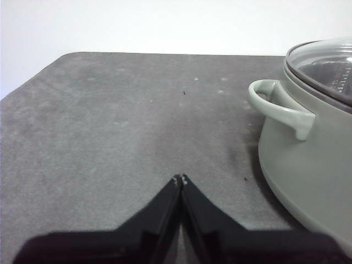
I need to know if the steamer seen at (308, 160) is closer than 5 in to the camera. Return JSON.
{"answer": false}
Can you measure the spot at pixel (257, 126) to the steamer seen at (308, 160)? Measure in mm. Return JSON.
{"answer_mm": 208}
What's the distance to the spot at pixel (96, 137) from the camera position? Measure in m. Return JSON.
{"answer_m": 0.37}
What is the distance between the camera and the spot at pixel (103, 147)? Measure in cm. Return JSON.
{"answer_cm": 35}
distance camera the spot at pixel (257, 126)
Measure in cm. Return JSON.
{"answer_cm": 41}
